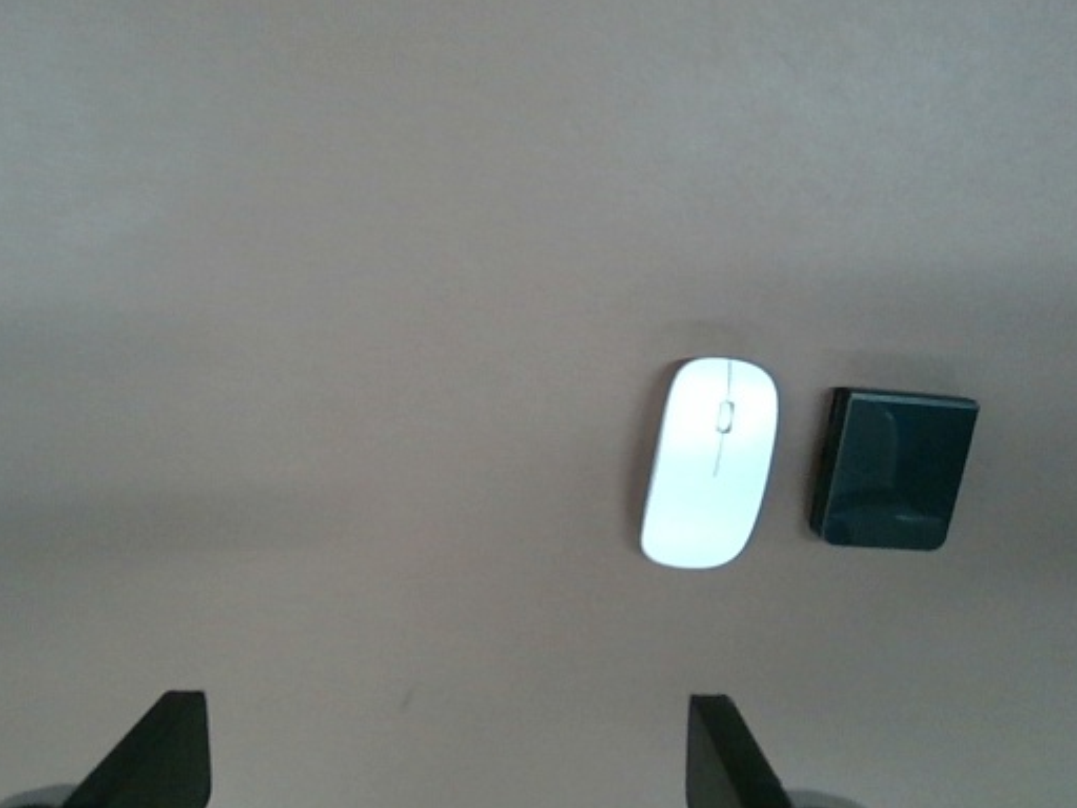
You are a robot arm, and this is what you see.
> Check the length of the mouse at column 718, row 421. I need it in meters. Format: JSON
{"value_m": 0.110}
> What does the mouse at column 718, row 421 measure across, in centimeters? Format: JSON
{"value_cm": 5.7}
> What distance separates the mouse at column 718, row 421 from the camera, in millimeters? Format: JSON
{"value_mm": 399}
